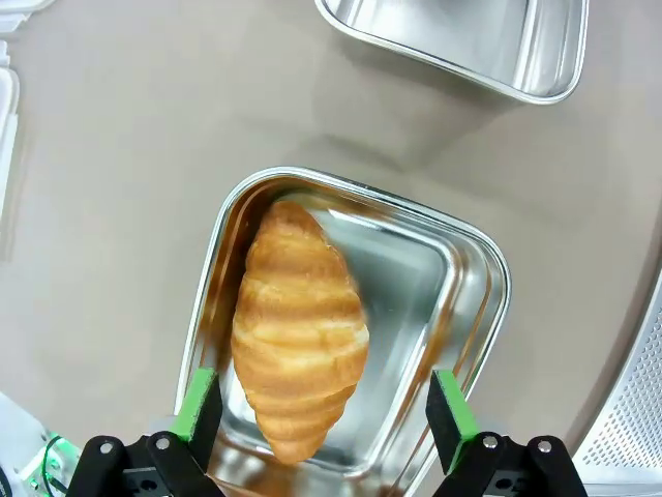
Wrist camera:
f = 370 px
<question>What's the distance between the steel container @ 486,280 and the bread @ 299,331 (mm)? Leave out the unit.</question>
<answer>88</answer>
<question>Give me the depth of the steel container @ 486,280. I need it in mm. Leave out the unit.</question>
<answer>160</answer>
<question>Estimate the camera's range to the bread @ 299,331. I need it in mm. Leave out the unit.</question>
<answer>168</answer>
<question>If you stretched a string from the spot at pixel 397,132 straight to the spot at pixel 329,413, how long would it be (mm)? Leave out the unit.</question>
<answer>152</answer>
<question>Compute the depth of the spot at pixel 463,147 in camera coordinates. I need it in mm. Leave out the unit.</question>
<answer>189</answer>
